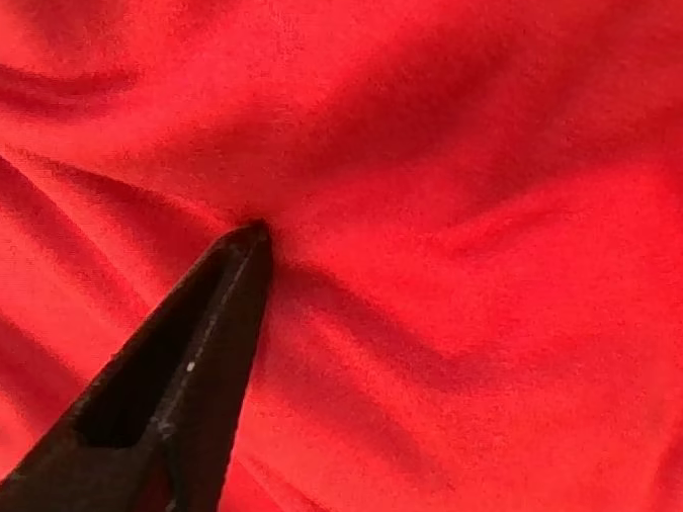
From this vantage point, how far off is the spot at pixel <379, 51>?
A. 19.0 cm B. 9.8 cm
B. 9.8 cm
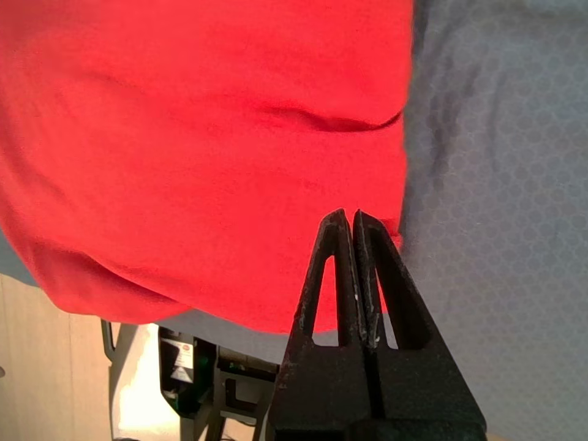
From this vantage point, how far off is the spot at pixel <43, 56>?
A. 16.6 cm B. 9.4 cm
A. 16.6 cm
